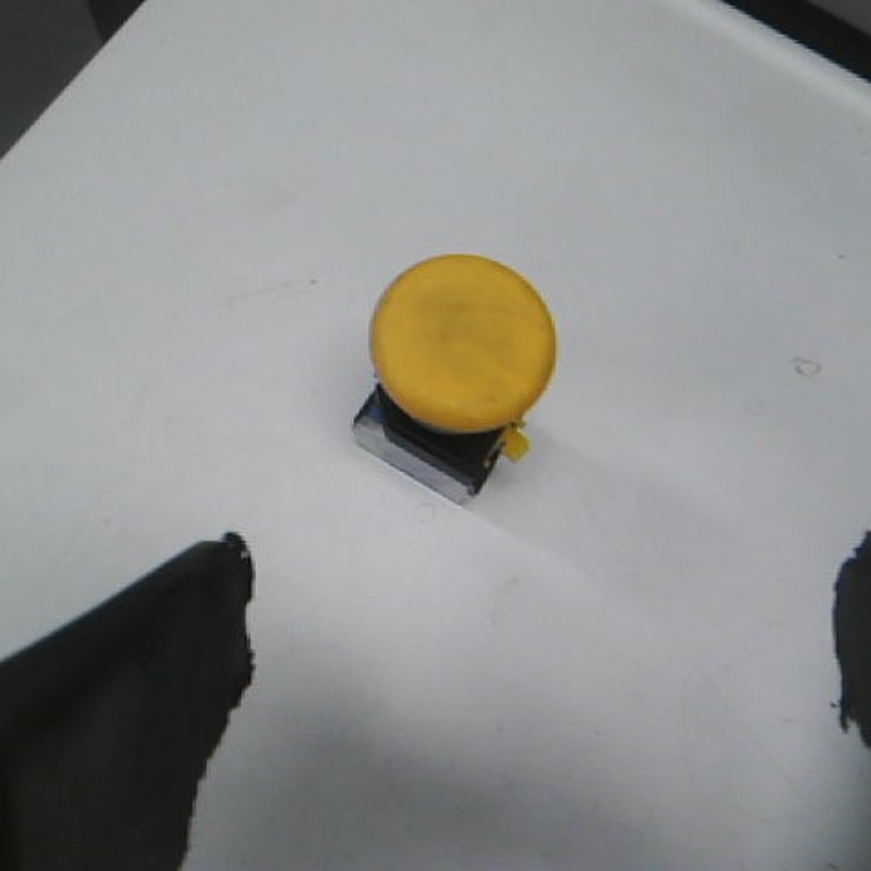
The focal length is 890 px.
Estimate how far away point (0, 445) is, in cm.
22.2
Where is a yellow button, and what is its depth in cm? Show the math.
Location: (461, 327)
Edge pixels: (371, 343), (554, 343)
Apparent span = 554 - 371 = 183 px
Actual span: about 3.7 cm
Depth = focal length * actual span / apparent span = 890 * 3.7 / 183 = 18.0 cm
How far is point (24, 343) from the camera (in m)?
0.231
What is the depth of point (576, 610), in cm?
23.9
